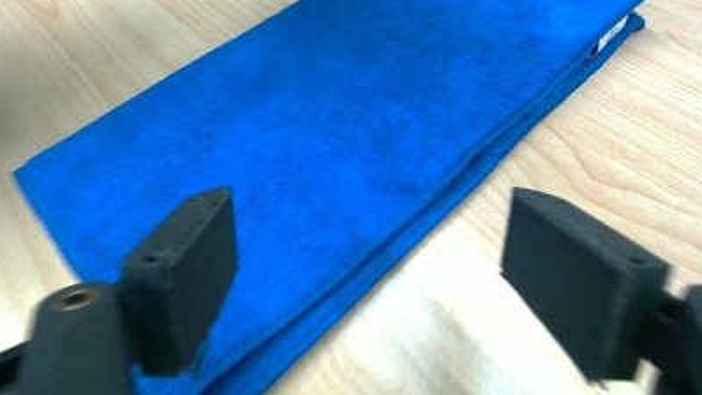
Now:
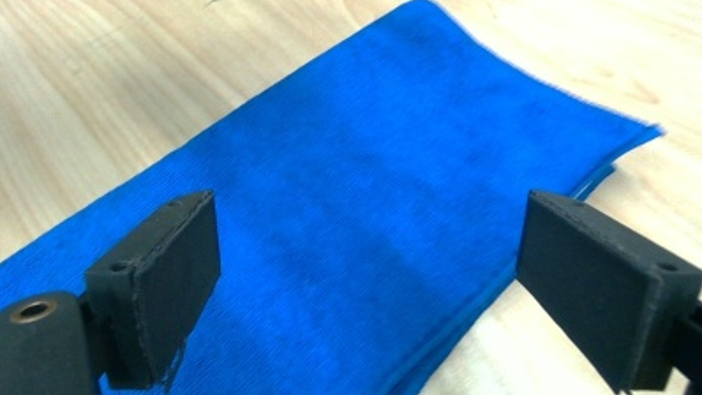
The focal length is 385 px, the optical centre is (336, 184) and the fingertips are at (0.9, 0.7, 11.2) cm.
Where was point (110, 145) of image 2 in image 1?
[202, 31]
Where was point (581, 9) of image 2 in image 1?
out of view
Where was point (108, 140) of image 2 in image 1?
[200, 27]
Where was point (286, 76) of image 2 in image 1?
out of view
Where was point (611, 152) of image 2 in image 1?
[631, 2]
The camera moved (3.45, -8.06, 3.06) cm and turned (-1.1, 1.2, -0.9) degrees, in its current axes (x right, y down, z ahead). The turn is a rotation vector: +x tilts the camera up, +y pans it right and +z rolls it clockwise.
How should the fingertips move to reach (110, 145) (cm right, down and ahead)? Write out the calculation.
In image 1: (202, 31)
Lens distortion: small
Without the rotation = (202, 31) rotated by (1.1, -1.2, 0.9) degrees = (194, 19)
Disparity in y = 19 − 145 = -126 px
Pixels from centre = 19 − 184 = -165 px
Depth = (focal length × move down − pixels from centre × move ahead) ÷ disparity = (385 × (-8.06) − (-165) × 3.06) ÷ (-126) = (-3103.1 − (-504.9)) ÷ (-126) = -2598.2 ÷ (-126) = 20.6 cm
Right of the camera = (x − centre x) × depth ÷ focal length = (110 − 336) × 20.6 ÷ 385 = -12.1 cm
Down from the camera = (y − centre y) × depth ÷ focal length = (145 − 184) × 20.6 ÷ 385 = -2.1 cm
From the fingertips = (right, down, depth) − fingertips = (-12.1, -2.1, 20.6) − (0.9, 0.7, 11.2) = (-13.0, -2.8, 9.4) cm
Would the fingertips close on that exact spot? no
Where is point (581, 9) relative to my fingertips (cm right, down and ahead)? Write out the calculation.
In image 1: out of view, so can't triangulate
Depth by eye ≈ 23.7 cm
Right of the camera ≈ 15.3 cm
Down from the camera ≈ -10.9 cm
From the fingertips = (right, down, depth) − fingertips = (15.3, -10.9, 23.7) − (0.9, 0.7, 11.2) = (14.4, -11.6, 12.5) cm
Would the fingertips close on that exact spot? no
